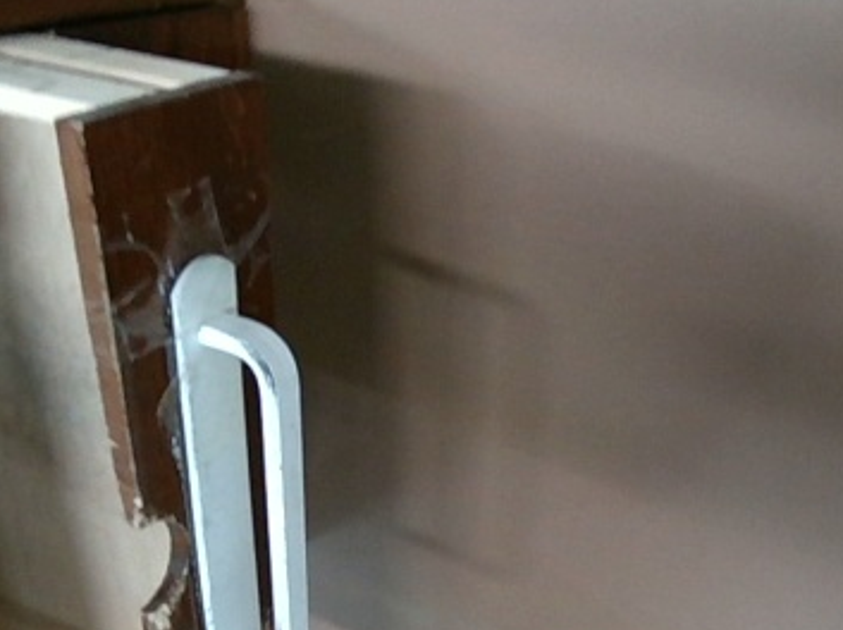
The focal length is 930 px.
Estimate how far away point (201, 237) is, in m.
0.315
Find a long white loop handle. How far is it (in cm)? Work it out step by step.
Location: (244, 490)
Edges: (184, 488), (303, 481)
Apparent span = sqrt((303 - 184)^2 + (488 - 481)^2) = 119 px
Physical span ≈ 4.5 cm
Depth = focal length * physical span / apparent span = 930 * 4.5 / 119 = 35.2 cm
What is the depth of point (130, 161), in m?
0.277
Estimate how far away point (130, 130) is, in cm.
27.3
